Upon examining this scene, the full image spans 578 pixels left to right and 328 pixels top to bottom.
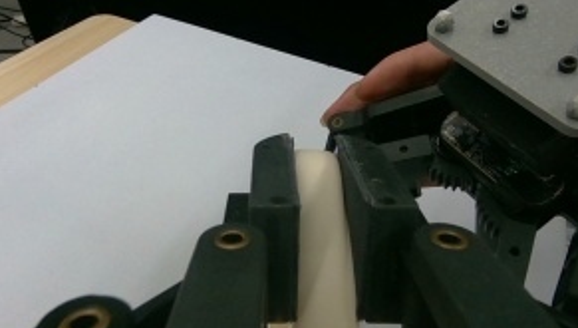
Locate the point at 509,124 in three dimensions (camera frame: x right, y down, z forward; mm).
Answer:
(73, -13, 144)

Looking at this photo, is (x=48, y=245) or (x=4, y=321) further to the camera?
(x=48, y=245)

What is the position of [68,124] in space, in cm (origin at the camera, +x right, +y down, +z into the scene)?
(-20.3, -3.7, 38.9)

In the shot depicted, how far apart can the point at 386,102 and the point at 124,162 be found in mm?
252

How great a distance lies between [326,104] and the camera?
0.45 metres

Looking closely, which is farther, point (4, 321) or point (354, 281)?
point (4, 321)

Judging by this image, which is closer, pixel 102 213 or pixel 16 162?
pixel 102 213

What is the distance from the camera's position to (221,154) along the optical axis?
0.38m

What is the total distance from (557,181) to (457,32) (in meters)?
0.06

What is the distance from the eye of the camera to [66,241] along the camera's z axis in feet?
0.99

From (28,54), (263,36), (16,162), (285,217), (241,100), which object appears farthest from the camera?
(263,36)

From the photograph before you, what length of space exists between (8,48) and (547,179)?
1931mm

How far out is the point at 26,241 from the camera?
29.8 cm

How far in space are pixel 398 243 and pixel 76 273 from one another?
0.877 feet

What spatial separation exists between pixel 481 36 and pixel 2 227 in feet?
1.07

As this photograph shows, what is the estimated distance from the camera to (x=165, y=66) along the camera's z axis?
472mm

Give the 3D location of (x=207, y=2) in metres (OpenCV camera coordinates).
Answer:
(-0.219, -0.432, 1.129)

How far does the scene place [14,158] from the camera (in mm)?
353

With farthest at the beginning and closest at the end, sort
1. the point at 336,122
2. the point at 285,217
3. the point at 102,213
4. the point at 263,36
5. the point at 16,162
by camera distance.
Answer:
1. the point at 263,36
2. the point at 16,162
3. the point at 102,213
4. the point at 336,122
5. the point at 285,217

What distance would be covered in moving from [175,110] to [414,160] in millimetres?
295

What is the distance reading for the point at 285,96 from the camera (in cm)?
45.0

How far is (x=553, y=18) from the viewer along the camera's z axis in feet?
0.42

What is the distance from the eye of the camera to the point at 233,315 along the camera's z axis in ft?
0.18
